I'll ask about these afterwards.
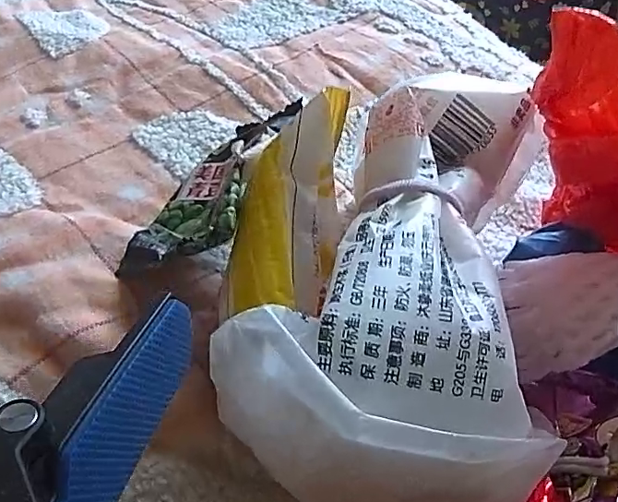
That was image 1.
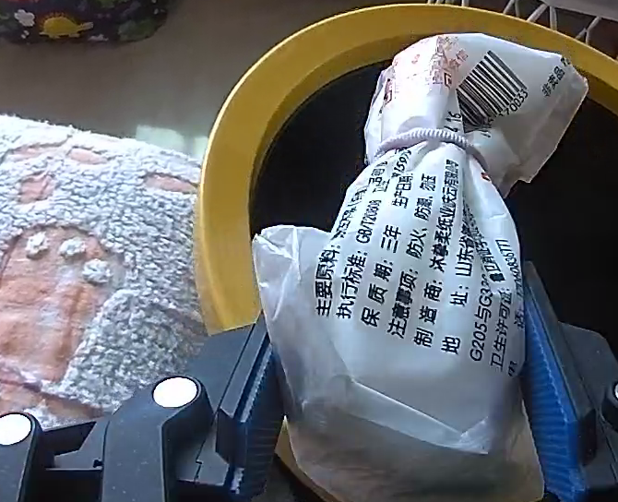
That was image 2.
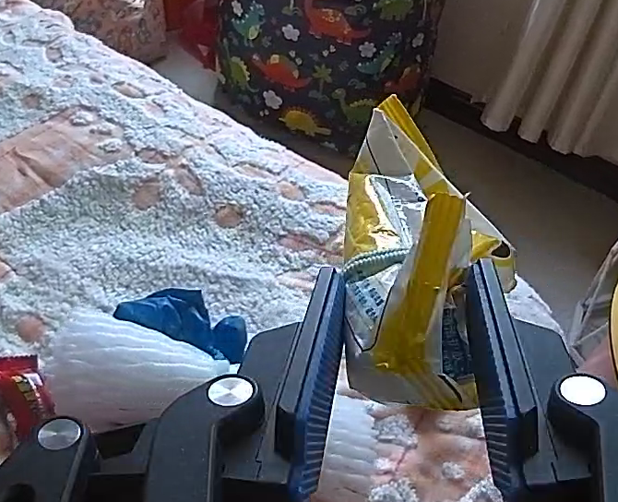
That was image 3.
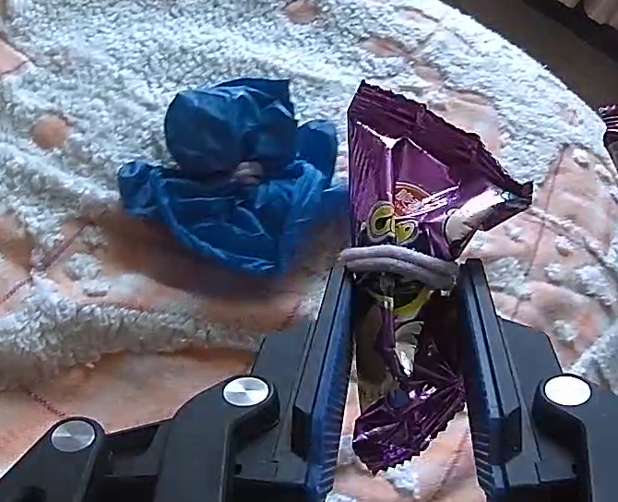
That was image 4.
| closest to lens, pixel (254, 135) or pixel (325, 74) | pixel (254, 135) |
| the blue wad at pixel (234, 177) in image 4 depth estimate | 18.7 cm |
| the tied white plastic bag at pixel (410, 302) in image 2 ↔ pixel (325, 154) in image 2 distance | 15.9 cm |
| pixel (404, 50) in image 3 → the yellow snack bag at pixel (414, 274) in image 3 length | 111.3 cm |
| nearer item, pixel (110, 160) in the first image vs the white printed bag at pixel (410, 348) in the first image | the white printed bag at pixel (410, 348) in the first image |
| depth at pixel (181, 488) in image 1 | 15.1 cm |
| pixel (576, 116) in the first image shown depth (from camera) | 15.9 cm |
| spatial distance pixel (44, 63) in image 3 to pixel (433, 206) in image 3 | 41.3 cm |
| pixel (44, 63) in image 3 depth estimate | 41.3 cm |
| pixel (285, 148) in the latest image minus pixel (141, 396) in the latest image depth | 2.9 cm |
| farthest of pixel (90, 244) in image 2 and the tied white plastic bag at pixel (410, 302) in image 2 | pixel (90, 244) in image 2 |
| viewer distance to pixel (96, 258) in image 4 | 17.7 cm |
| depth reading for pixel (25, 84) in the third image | 37.8 cm |
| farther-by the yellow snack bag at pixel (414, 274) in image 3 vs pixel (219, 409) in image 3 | 2.6 cm |
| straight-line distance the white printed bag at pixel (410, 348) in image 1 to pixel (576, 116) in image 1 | 9.8 cm |
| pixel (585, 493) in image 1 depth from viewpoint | 14.6 cm |
